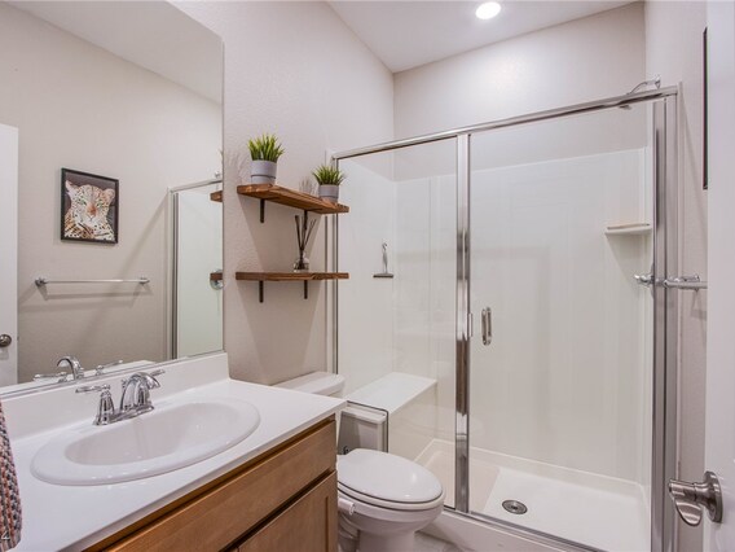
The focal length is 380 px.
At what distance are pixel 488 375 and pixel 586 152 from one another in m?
1.43

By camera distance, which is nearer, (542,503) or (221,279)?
(221,279)

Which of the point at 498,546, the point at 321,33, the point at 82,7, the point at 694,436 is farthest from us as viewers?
the point at 321,33

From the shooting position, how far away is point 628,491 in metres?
2.09

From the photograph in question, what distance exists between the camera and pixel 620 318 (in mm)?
2124

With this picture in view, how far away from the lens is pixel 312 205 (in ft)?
5.76

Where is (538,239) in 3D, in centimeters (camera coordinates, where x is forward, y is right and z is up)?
(233, 103, 22)

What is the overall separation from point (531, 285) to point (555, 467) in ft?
3.51

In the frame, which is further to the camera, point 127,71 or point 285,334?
point 285,334

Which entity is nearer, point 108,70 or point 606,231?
point 108,70

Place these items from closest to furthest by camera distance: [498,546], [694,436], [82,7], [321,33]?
[82,7] → [694,436] → [498,546] → [321,33]

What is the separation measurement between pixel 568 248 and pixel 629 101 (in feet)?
2.99

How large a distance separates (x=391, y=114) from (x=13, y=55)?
2367mm

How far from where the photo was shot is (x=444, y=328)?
2459 mm

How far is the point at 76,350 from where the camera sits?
1026 millimetres

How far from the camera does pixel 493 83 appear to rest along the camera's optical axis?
2573 millimetres

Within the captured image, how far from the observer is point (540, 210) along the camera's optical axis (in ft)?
7.62

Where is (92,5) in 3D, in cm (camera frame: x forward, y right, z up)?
(106, -79, 78)

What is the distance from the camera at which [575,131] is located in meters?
2.27

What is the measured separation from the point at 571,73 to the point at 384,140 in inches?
48.1

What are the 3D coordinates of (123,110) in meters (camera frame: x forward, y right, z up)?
(1.13, -0.75, 0.51)

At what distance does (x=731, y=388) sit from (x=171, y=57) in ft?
5.34

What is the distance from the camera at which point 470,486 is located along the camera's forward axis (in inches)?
82.3
